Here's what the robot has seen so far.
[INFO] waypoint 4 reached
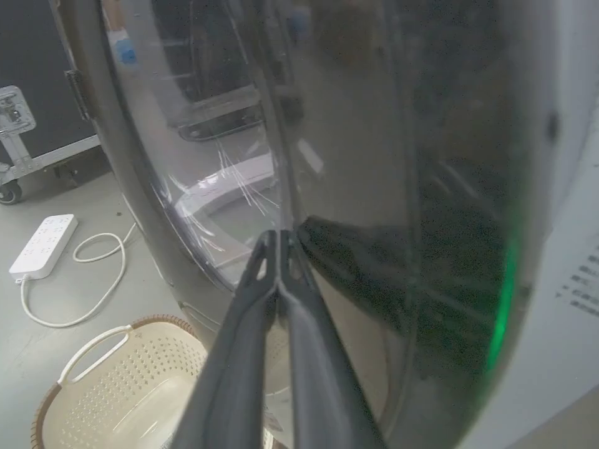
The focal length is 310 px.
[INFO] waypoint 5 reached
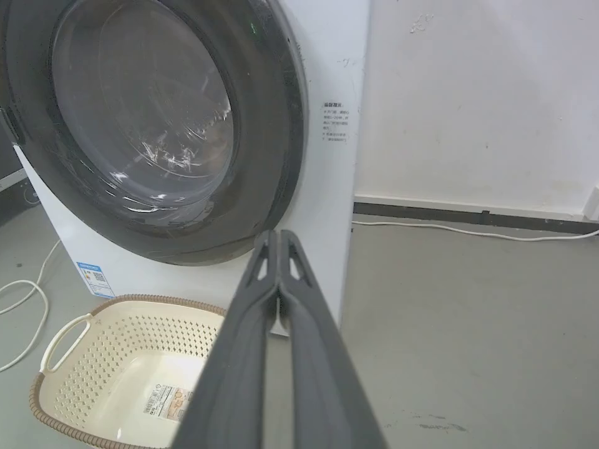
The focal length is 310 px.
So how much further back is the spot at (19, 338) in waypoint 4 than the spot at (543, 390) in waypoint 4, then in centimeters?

about 40.1 centimeters

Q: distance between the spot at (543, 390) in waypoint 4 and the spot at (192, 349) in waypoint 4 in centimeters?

about 44.9 centimeters

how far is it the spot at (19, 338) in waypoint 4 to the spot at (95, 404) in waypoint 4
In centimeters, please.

about 33.2 centimeters

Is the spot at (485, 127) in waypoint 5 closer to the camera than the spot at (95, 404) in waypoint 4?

no

